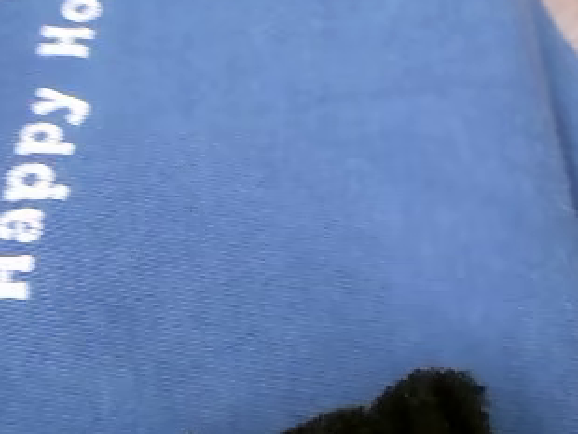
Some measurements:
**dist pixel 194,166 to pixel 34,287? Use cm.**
3.4 cm

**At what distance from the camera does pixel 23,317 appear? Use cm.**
11.1 cm

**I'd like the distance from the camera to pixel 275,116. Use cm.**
11.8 cm

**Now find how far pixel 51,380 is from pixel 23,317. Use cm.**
1.2 cm

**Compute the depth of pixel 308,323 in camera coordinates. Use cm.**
10.1 cm

